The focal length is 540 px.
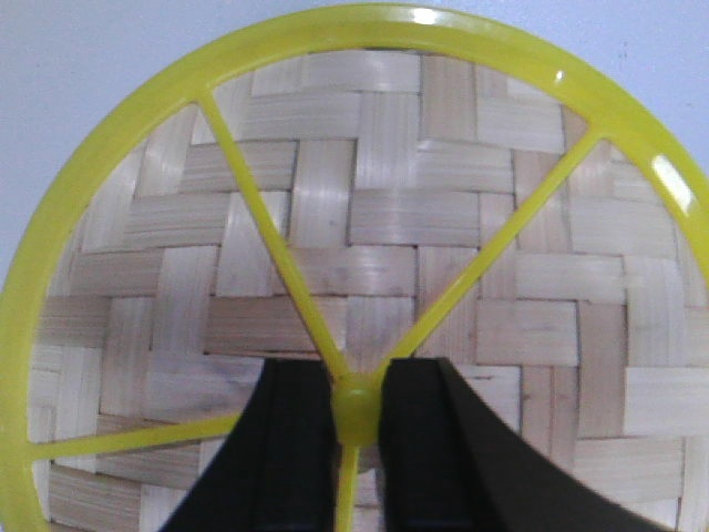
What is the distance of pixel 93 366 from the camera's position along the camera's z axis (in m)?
0.138

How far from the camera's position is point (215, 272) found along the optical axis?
0.454 feet

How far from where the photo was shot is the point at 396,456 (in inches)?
3.43

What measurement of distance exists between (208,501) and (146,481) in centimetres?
6.6

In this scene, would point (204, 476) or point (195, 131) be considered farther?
point (195, 131)

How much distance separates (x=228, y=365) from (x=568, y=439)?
82 mm

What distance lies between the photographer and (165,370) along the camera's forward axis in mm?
133

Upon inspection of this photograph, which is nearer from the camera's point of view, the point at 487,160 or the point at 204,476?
the point at 204,476

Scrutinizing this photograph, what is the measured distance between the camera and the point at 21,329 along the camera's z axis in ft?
0.469

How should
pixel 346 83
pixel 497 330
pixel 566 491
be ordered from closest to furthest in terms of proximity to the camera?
pixel 566 491 < pixel 497 330 < pixel 346 83

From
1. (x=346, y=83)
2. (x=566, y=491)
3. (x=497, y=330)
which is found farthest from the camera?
(x=346, y=83)

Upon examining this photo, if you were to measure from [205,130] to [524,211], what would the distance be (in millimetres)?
89

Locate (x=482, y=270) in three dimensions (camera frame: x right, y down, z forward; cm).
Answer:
(3.3, 0.5, 13.8)

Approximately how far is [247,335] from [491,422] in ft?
0.218

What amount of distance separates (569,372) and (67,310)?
127 millimetres

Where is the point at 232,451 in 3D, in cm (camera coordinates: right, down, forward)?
(-1.8, 3.1, 8.5)

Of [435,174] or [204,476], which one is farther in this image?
[435,174]

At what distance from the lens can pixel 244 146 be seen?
0.487ft

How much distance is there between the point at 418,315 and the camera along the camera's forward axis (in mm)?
134

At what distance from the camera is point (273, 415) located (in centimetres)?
9.3

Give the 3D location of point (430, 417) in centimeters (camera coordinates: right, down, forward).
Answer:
(1.4, 2.9, 9.5)

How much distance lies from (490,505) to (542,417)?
65 mm

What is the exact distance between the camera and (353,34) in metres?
0.158
